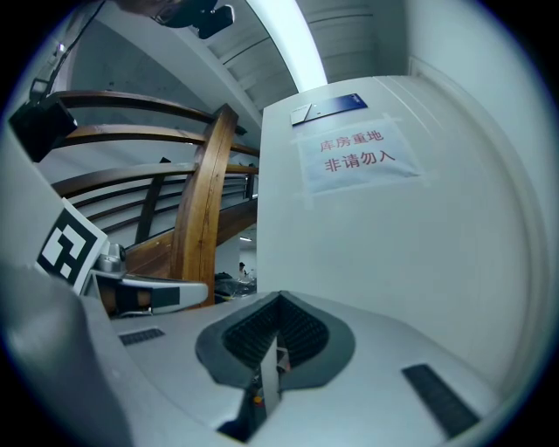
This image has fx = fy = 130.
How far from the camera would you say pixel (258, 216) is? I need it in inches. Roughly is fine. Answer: 15 in
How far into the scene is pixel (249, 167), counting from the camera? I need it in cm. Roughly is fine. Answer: 102 cm
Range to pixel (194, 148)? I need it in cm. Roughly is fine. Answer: 186 cm
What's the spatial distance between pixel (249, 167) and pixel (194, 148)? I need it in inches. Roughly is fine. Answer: 67 in
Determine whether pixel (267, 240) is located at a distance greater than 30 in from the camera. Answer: no
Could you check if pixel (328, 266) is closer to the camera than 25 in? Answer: yes
